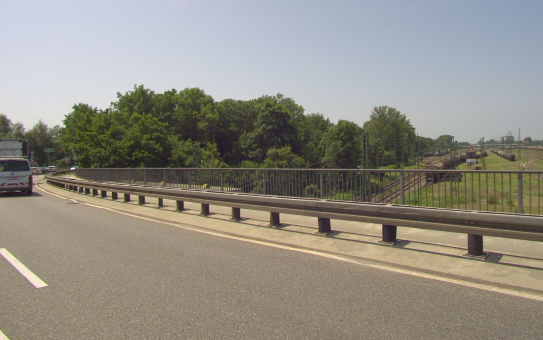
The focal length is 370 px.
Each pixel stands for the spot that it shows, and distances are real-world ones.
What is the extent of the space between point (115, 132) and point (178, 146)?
1181 centimetres

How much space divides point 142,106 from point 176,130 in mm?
8442

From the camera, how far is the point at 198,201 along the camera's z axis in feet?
31.4

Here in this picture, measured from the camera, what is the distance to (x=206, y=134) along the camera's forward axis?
73584 mm

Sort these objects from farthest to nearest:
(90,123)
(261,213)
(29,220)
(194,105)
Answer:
1. (194,105)
2. (90,123)
3. (29,220)
4. (261,213)

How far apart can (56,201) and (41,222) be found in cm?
754

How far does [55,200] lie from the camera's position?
54.9 feet

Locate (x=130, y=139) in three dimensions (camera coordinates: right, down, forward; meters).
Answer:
(-20.73, -4.34, 53.90)

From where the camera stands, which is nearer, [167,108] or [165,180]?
[165,180]

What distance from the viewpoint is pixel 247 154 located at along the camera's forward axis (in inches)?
3086

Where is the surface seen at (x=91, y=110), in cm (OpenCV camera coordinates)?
(-3585, -1151, 7254)

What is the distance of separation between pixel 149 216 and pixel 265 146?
6719 cm

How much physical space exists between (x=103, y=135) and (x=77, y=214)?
4979 centimetres

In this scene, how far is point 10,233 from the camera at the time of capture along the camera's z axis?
830cm

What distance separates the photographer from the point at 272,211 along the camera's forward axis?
7.75 m

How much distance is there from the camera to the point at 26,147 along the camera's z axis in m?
30.6

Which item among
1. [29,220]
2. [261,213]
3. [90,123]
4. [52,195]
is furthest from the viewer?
[90,123]

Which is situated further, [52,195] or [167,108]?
[167,108]

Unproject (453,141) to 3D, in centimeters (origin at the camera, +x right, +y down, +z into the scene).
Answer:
(3120, -475, 6447)

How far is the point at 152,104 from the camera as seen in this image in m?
73.4

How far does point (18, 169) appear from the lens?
19683 millimetres

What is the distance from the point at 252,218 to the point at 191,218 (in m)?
1.81
